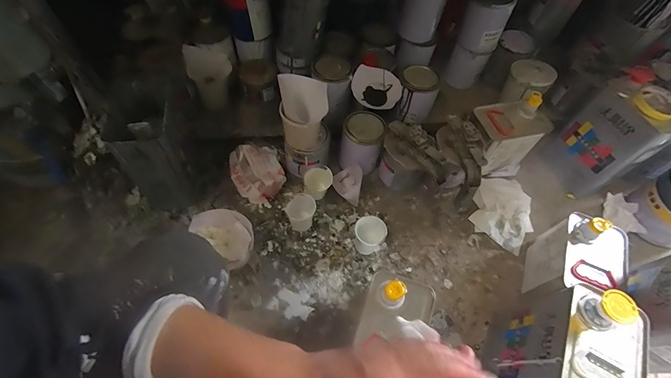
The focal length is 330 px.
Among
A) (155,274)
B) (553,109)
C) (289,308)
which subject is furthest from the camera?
(553,109)

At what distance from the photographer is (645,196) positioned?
79.2 centimetres

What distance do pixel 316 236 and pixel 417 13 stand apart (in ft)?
2.037

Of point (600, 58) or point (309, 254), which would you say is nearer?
point (309, 254)

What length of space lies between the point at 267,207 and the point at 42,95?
45.5cm

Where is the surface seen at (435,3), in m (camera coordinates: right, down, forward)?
(0.246, -0.457, 0.813)

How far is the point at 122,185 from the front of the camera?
30.12 inches

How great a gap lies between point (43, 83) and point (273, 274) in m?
0.515

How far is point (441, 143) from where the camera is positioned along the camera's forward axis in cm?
79.1

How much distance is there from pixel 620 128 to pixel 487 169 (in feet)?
0.930

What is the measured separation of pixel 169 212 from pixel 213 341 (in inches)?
22.81

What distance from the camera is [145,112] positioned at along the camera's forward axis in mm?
729

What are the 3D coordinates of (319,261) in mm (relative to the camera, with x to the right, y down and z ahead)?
(-36, 163, 745)

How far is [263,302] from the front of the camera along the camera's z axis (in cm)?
68.3

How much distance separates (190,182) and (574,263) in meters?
0.805

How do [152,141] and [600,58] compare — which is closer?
[152,141]

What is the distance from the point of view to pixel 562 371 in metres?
0.434

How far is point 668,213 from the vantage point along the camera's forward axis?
0.765m

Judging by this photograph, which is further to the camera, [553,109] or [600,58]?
[553,109]

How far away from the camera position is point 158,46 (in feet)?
2.655

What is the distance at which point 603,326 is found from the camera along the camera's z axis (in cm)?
46.1

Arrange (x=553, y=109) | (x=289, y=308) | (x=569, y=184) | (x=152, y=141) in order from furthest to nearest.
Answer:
(x=553, y=109) → (x=569, y=184) → (x=289, y=308) → (x=152, y=141)

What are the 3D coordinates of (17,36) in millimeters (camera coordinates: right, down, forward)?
(-432, -208, 449)
